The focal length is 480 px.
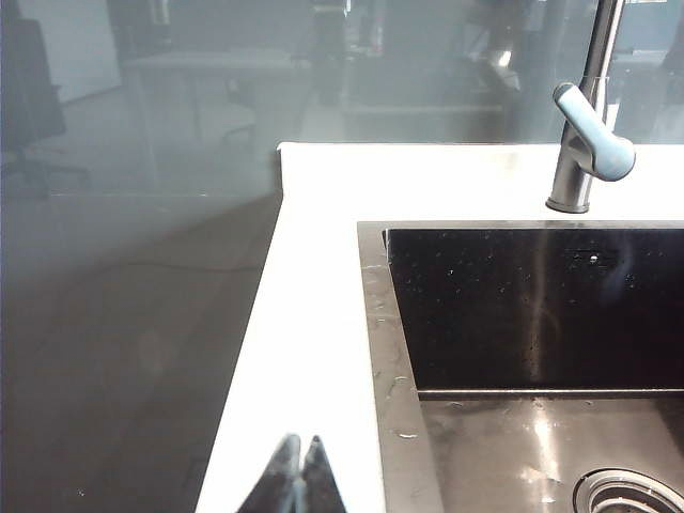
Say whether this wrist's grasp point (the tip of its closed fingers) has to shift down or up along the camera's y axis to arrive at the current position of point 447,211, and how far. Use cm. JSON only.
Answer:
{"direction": "up", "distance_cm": 9.1}

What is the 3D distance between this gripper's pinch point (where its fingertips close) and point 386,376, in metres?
0.19

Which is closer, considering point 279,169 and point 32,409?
point 279,169

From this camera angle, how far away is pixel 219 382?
0.74 metres

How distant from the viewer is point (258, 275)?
665 millimetres

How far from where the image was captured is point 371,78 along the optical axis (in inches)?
22.23

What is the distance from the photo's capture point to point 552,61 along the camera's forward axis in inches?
22.27

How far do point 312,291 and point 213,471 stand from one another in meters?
0.17

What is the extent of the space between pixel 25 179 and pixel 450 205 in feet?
1.69

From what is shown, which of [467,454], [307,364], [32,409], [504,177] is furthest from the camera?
[32,409]

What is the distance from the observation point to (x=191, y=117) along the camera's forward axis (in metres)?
0.57

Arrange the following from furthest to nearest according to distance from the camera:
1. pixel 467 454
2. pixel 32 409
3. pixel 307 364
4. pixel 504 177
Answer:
pixel 32 409 > pixel 504 177 > pixel 467 454 > pixel 307 364

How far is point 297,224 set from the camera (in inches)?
19.71

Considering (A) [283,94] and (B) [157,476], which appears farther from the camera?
(B) [157,476]

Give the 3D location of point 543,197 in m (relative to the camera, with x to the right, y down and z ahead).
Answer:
(0.235, -0.074, 0.595)

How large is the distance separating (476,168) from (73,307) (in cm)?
57.1

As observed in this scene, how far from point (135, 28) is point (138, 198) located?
0.20 meters

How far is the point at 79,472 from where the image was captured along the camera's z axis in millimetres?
809

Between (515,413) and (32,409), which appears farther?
(32,409)

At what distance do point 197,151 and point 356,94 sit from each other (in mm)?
203

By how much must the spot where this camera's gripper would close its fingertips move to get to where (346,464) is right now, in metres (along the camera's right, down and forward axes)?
(0.007, 0.058, 0.130)

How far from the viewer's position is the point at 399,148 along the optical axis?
0.59m

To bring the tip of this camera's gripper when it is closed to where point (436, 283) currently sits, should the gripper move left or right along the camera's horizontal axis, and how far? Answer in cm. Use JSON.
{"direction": "right", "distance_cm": 9.9}

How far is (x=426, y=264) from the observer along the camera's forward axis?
0.50 meters

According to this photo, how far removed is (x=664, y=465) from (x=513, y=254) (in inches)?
10.08

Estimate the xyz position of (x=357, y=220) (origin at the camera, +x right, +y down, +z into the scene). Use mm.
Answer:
(7, -39, 512)

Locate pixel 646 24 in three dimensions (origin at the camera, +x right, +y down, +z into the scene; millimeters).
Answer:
(335, -265, 551)
